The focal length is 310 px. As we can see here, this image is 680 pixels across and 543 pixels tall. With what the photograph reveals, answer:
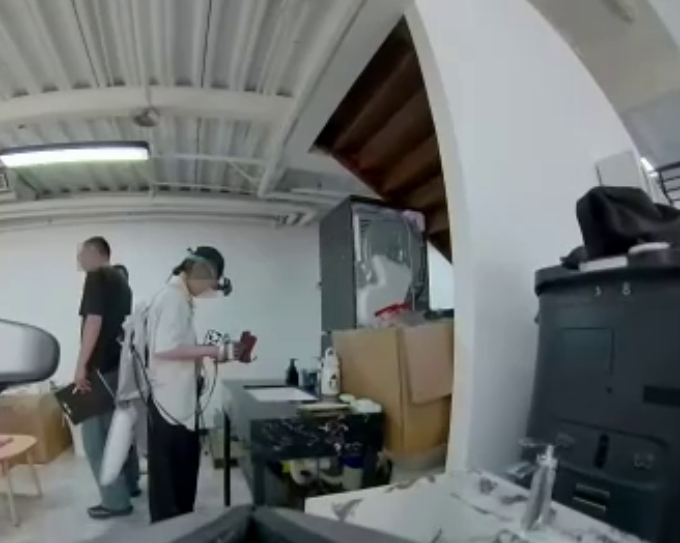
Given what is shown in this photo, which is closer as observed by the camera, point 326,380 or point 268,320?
point 326,380

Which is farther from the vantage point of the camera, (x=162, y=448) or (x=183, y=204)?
(x=183, y=204)

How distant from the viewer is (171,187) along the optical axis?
121.83 inches

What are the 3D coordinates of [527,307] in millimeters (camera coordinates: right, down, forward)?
(723, 107, 1173)

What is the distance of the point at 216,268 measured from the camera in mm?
1428

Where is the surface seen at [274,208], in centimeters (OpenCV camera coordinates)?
(-66.7, -68.4, 333.1)

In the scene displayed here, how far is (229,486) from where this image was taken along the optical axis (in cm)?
151.8

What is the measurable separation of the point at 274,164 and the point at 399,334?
6.877ft

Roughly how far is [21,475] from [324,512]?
106.73 inches

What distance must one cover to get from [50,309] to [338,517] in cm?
337.4

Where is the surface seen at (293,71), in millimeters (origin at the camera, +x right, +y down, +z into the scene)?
(-252, -1370, 2059)

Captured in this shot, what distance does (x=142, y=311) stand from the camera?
1.217 metres

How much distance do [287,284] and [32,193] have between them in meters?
3.009

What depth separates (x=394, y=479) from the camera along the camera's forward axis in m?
1.255

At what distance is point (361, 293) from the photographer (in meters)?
1.865

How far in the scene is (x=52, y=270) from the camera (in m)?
2.372

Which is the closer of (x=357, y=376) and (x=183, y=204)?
(x=357, y=376)

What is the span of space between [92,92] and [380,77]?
1.863 m

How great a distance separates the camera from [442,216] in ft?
9.207

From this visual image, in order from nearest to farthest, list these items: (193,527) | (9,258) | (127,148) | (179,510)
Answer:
(193,527) → (179,510) → (127,148) → (9,258)

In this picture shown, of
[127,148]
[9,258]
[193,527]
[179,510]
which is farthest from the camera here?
[9,258]

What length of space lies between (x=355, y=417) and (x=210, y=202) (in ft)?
8.992

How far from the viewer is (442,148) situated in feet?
4.068
